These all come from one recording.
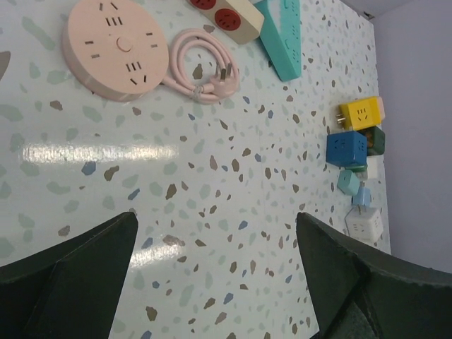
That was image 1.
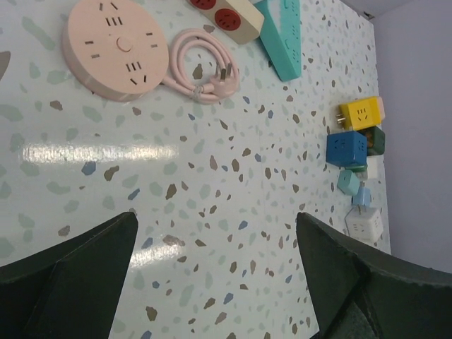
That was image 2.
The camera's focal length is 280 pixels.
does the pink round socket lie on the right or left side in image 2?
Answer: left
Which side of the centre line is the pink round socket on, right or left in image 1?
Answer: left
